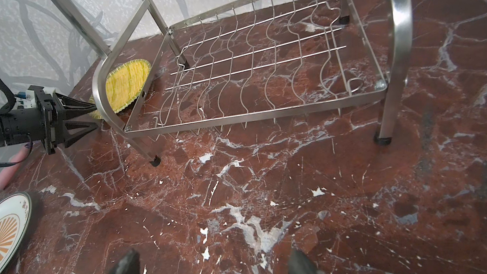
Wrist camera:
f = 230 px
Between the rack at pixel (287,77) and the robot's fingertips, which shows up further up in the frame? the rack at pixel (287,77)
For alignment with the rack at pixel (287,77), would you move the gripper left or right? right
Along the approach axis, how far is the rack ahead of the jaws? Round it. 30 cm
